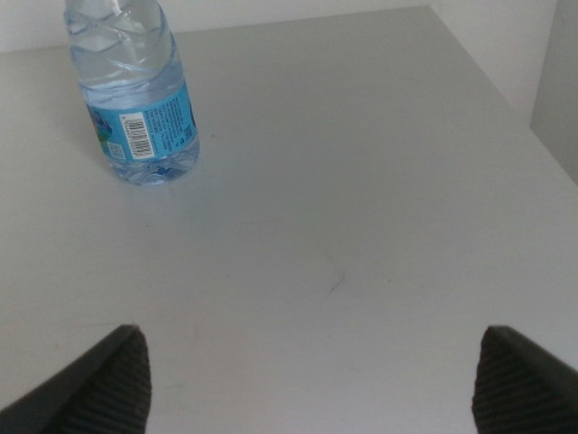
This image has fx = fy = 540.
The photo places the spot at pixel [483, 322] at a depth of 268 mm.
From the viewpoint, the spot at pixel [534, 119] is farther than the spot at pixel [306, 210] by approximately 396 mm.
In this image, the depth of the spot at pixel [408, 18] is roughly 600 mm.
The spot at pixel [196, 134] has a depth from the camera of 393 mm.
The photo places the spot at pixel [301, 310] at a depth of 281 mm.
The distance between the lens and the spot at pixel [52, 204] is 370 mm.
